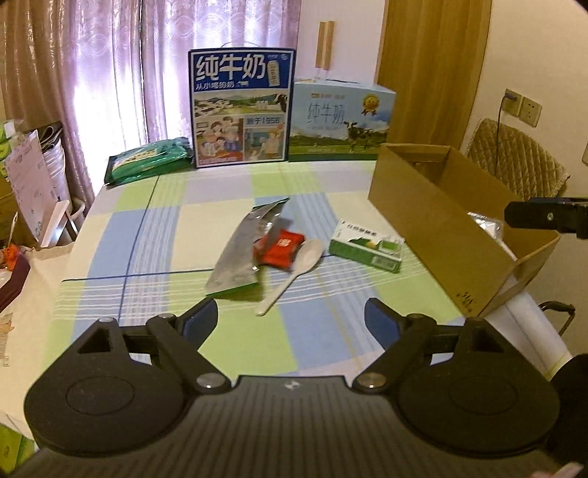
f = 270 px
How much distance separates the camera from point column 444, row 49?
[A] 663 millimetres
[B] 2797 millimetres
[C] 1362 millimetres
A
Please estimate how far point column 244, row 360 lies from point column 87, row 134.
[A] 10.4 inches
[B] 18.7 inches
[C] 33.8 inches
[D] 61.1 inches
D
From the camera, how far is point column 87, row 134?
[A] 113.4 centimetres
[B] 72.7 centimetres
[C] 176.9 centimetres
A
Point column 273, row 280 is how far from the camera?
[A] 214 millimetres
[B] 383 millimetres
B
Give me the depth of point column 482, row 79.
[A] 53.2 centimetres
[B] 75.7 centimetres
B
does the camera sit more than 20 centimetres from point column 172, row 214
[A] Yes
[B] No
A
